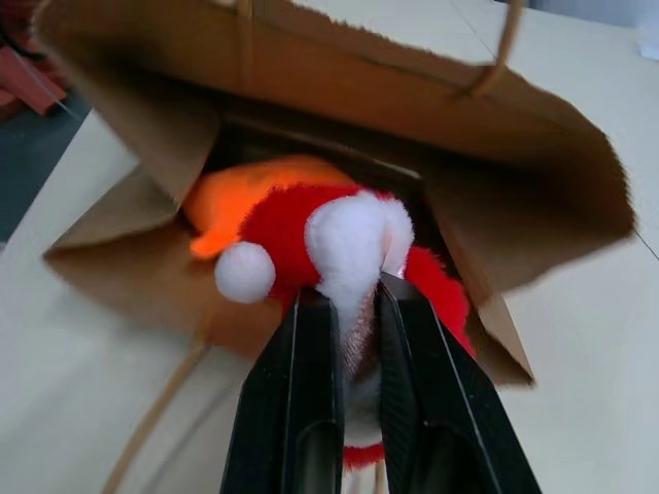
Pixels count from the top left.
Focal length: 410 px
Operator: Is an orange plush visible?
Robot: yes
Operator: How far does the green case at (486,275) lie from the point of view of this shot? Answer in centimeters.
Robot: I'd need a view that shows the green case, and this one doesn't.
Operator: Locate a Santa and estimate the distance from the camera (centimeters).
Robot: (340,237), 9.0cm
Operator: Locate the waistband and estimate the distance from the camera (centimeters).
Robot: This photo doesn't show any waistband.
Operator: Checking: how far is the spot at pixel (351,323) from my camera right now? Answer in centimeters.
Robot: It's 8.3cm away.
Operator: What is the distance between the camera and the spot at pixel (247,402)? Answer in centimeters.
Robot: 6.3cm from the camera.
